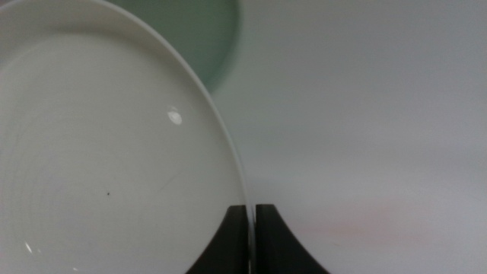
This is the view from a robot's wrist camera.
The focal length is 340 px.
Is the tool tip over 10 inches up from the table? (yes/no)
no
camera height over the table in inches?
11.9 inches
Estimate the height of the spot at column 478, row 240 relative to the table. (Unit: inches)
0.0 inches
